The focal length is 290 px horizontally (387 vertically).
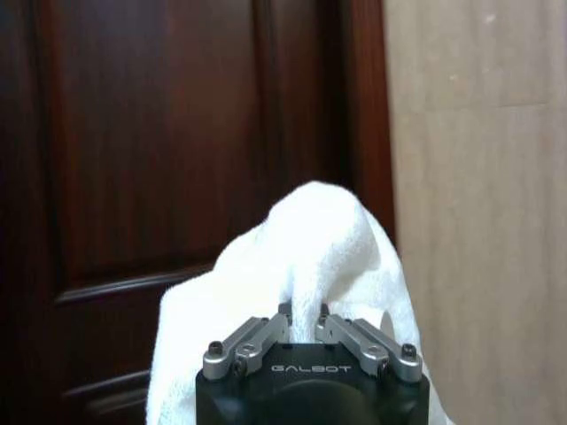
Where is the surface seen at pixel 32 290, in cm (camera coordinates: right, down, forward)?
(-48.4, 10.9, 54.7)

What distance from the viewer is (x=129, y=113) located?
57.9 cm

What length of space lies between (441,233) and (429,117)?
0.605 ft

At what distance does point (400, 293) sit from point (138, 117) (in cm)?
56.2

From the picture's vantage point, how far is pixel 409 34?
0.579 m

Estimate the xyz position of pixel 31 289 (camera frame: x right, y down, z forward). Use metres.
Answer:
(-0.485, 0.107, 0.546)

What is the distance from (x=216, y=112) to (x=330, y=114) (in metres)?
0.246

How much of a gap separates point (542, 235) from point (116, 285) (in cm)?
94.8

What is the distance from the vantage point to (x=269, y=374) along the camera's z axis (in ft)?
0.429

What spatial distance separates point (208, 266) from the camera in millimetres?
600

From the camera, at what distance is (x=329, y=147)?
64.5 centimetres

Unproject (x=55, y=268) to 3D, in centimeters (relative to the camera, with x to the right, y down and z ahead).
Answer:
(-44.7, 7.8, 55.5)

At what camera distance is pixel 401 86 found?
57.8cm

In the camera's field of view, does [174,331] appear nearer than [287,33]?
Yes

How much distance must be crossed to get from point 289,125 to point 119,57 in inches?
14.10

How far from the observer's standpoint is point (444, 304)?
0.613m

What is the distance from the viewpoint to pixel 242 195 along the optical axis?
2.043ft

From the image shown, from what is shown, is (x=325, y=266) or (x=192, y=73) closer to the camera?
(x=325, y=266)

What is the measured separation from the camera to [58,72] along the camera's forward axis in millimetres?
554

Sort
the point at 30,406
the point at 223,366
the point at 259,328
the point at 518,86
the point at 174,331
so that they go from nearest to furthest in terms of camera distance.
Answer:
the point at 223,366, the point at 259,328, the point at 174,331, the point at 30,406, the point at 518,86

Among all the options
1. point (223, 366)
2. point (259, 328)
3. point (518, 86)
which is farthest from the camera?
point (518, 86)

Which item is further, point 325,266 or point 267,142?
point 267,142

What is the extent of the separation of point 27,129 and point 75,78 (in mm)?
114
